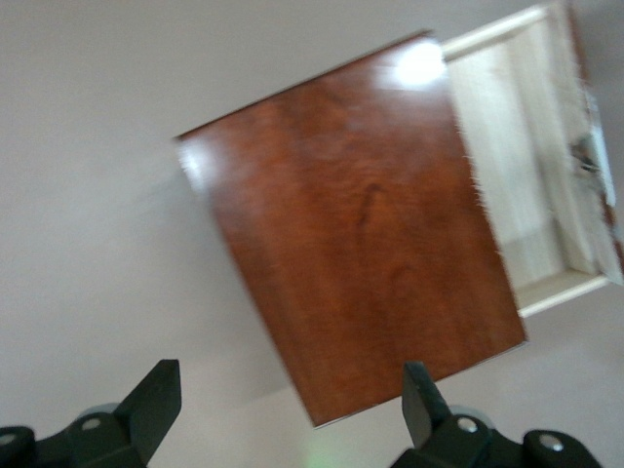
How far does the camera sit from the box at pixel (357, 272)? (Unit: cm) The depth is 38.6 cm.
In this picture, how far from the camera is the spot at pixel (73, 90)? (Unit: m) Roughly 0.536 m.
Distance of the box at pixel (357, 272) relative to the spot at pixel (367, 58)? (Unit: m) I'd say 0.205 m.
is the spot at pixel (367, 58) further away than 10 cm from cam yes
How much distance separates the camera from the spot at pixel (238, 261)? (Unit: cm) That's 38.0 cm.
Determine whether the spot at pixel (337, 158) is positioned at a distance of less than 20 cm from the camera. no
